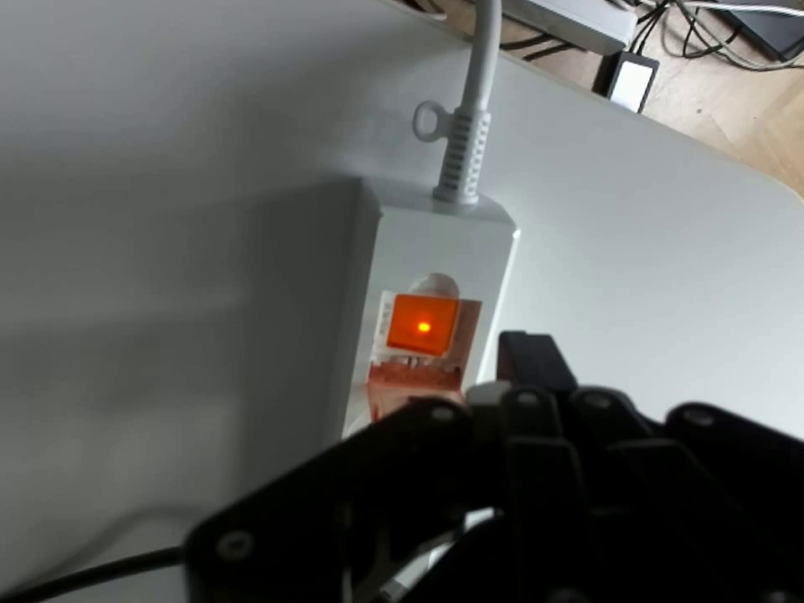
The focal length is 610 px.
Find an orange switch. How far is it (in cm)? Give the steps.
Pixel: (425, 315)
Opposite edges: (392, 317), (453, 329)
Size in pixels = sqrt((453 - 392)**2 + (329 - 317)**2) = 62 px
Physical size ~ 2.1 cm
Distance from the camera = focal length * physical size / size in pixels = 610 * 2.1 / 62 = 20.7 cm
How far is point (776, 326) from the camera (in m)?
0.28
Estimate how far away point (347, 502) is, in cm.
9.4
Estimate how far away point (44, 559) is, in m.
0.27
